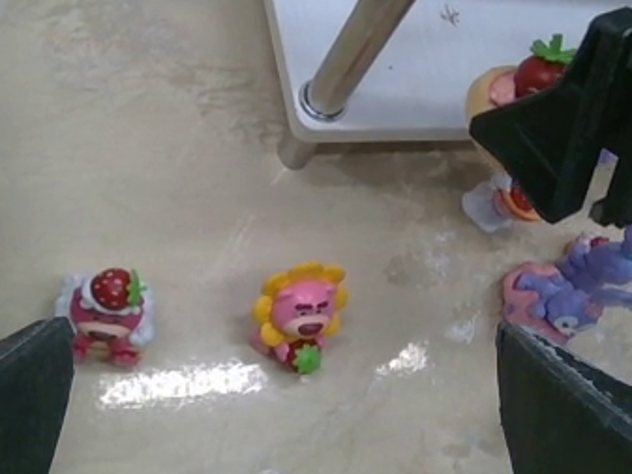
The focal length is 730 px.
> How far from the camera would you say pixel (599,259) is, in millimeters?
Around 496 mm
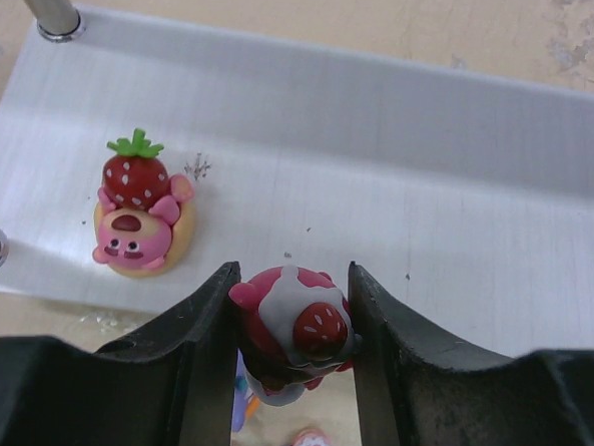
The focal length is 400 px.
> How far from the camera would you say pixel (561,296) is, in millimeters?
Around 245 mm
